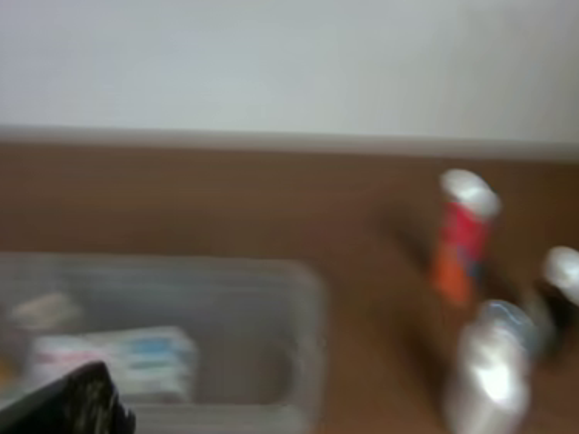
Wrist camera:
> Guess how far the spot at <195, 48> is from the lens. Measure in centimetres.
66.9
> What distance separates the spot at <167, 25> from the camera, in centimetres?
65.2
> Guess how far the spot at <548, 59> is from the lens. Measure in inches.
24.5
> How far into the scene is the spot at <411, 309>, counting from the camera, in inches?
20.1
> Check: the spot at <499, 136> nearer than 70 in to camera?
yes
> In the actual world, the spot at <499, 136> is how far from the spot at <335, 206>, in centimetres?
28.0
